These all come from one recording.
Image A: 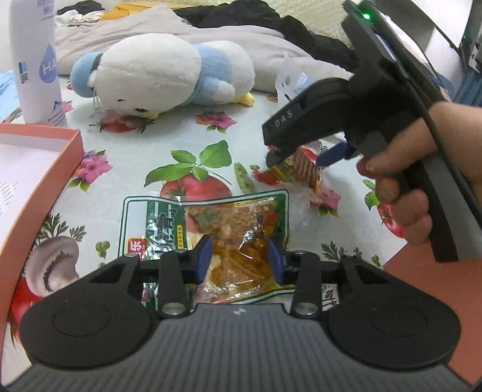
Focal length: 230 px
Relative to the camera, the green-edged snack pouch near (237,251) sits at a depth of 167 mm.
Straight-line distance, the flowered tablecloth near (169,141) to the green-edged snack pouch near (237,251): 154 mm.
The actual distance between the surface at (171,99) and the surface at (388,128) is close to 224 mm.
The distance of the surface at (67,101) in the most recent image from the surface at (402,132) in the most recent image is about 430 mm.
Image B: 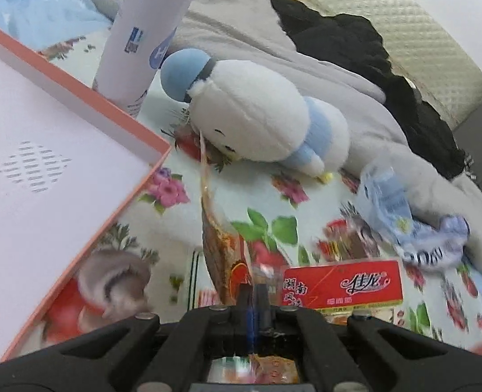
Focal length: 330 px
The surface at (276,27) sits 743 mm from the camera.
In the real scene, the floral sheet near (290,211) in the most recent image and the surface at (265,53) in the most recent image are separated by 288 mm, point to point.
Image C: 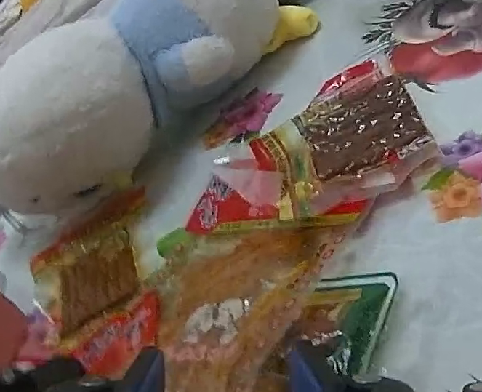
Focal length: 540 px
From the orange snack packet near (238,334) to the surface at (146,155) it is 206 mm.
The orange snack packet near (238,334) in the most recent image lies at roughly 189 mm from the camera.
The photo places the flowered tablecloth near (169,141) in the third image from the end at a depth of 250 mm.
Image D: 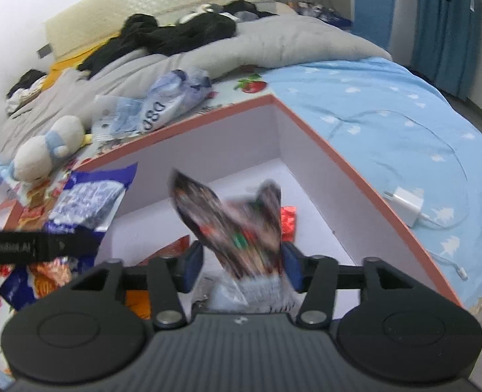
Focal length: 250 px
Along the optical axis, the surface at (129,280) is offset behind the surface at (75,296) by 26 mm.
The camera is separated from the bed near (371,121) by 428 mm.
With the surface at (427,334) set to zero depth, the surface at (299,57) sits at 577 mm.
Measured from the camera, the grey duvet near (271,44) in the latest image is 609 mm away.
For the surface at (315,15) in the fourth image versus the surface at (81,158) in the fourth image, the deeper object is the surface at (315,15) in the fourth image.
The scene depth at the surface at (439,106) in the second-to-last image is 238 mm.
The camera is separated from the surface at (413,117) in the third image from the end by 737 mm.
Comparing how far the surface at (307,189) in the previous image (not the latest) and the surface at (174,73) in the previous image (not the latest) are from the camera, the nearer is the surface at (307,189) in the previous image (not the latest).
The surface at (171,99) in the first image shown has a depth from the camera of 240 mm.
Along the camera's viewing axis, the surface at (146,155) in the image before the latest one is 369 mm out.
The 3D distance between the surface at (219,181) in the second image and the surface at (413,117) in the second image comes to 612 mm.
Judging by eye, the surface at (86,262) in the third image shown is 315 mm from the camera.
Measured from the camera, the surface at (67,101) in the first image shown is 268 mm away.
